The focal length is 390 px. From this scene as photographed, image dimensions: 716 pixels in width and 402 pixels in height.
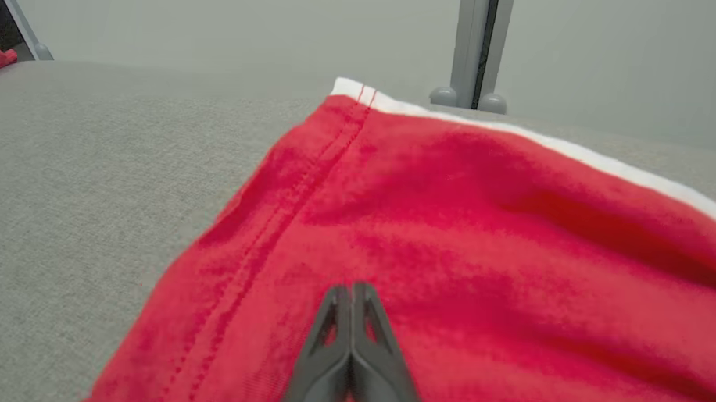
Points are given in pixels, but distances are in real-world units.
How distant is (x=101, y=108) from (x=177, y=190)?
0.158 meters

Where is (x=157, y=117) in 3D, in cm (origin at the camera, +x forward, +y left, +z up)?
(27.5, 14.0, 5.8)

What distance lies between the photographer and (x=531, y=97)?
0.595 m

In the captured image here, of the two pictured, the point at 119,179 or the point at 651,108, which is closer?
the point at 119,179

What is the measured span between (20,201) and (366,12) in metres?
0.537

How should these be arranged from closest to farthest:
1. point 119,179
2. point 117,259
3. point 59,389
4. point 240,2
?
point 59,389
point 117,259
point 119,179
point 240,2

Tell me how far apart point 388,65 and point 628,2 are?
0.313 meters

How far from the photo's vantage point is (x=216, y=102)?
0.960 ft

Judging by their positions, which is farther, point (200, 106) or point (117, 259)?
point (200, 106)

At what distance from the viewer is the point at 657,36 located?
49.5 centimetres

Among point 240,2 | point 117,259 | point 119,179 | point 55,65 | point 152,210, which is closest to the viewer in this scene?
point 117,259

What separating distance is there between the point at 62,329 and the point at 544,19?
599mm

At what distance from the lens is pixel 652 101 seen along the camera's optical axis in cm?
53.4

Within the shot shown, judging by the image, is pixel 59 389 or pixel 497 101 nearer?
pixel 59 389

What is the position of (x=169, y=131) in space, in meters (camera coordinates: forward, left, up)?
(0.255, 0.123, 0.045)

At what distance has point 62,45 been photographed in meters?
0.915

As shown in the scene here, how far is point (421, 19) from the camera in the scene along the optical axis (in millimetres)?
593

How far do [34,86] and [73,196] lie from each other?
244mm

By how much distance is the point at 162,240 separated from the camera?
0.541 feet

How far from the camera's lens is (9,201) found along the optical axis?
0.197 meters

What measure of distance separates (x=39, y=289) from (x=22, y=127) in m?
0.196

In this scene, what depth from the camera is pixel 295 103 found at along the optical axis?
0.955 ft

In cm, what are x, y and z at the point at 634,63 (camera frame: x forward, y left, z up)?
(52.0, -34.7, 17.2)
